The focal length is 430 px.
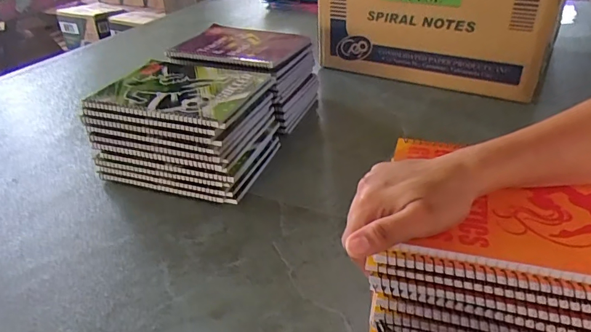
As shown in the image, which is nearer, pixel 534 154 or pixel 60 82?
pixel 534 154

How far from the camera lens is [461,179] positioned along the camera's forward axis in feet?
0.98

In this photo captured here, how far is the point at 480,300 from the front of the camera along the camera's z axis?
11.41 inches

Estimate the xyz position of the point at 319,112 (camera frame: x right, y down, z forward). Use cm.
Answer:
(4.1, -9.2, 73.5)

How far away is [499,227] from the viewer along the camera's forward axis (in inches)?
12.12

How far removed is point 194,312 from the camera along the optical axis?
1.310ft

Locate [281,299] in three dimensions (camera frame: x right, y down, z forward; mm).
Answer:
(-13, 127, 406)

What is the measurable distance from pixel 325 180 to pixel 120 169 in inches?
10.81

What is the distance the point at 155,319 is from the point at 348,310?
0.18 meters

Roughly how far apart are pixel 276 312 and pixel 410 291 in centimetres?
14.0

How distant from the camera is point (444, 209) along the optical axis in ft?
0.96

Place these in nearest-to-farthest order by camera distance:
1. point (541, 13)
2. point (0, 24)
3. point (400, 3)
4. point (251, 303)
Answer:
point (251, 303) → point (541, 13) → point (400, 3) → point (0, 24)

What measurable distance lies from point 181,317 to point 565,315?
1.007 feet

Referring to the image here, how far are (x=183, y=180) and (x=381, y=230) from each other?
320 mm

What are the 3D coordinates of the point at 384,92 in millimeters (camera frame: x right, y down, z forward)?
(169, -140, 811)

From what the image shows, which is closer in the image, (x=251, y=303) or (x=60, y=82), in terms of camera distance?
(x=251, y=303)

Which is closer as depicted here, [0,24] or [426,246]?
[426,246]

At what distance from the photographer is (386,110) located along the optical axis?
29.45 inches

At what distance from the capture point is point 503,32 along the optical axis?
2.313 feet

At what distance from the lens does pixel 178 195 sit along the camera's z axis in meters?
0.55

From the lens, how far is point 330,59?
90.0 cm

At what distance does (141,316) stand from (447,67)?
0.65 m

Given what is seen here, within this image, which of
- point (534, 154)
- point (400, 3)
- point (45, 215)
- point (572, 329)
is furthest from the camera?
point (400, 3)
